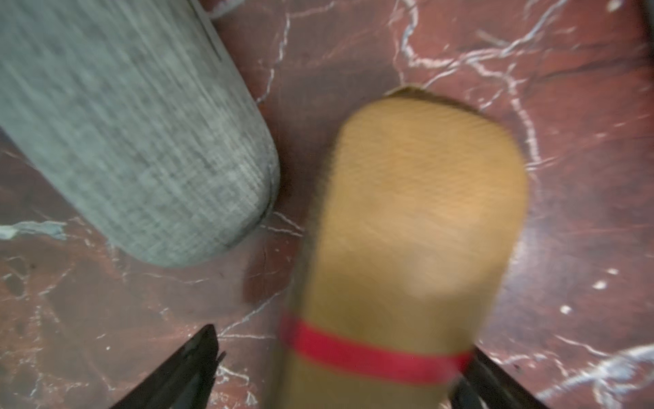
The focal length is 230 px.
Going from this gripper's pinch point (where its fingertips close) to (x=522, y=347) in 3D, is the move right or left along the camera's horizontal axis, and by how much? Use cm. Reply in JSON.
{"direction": "right", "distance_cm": 8.8}

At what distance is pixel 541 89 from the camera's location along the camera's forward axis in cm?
7.8

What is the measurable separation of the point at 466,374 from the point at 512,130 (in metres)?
0.080

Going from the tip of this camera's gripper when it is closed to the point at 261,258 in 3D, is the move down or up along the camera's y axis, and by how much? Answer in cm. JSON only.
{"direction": "up", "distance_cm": 2.7}

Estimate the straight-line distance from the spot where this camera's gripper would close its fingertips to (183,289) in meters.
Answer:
0.072

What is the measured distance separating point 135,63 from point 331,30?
0.193 feet

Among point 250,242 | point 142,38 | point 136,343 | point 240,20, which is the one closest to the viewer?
point 142,38

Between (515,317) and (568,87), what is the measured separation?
0.283 feet

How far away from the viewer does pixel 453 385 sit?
0.080m

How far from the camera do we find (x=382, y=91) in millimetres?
83

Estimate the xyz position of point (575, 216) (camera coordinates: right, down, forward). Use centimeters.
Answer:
(9.5, 0.5, 8.7)

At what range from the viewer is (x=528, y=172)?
0.086 metres

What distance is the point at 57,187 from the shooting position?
2.51 inches

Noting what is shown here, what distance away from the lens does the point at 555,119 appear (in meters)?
0.080

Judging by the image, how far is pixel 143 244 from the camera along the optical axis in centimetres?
6.8

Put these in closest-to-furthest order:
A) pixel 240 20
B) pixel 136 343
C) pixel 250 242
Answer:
pixel 240 20 < pixel 250 242 < pixel 136 343

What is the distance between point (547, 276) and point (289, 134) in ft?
0.386

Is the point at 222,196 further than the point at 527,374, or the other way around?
the point at 527,374

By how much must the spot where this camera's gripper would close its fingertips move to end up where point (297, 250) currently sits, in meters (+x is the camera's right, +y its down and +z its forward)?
(-0.013, -0.031, 0.005)

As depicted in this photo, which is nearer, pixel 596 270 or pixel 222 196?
pixel 222 196

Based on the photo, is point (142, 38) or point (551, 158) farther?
point (551, 158)

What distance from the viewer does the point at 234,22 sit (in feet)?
0.266

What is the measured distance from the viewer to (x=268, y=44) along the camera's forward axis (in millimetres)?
82

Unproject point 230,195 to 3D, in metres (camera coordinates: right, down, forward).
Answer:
(-0.027, -0.002, 0.063)

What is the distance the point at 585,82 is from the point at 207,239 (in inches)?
5.17

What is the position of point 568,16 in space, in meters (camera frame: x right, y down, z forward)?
(0.077, -0.056, 0.073)

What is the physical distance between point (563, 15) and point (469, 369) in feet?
0.361
